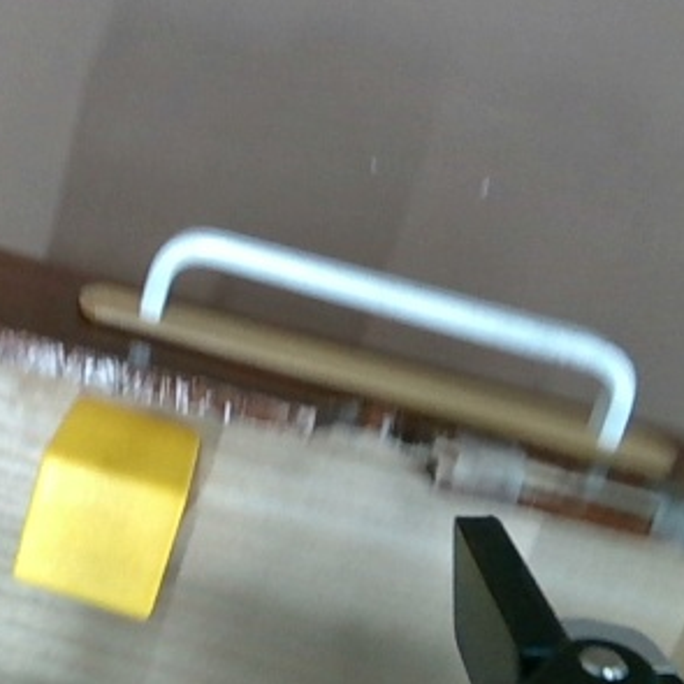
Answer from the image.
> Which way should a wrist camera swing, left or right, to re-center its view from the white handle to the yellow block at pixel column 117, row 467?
left
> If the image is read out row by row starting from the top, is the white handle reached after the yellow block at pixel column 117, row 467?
no
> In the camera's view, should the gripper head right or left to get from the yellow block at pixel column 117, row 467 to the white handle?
right
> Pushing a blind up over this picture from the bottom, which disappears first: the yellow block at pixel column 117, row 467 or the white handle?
the yellow block
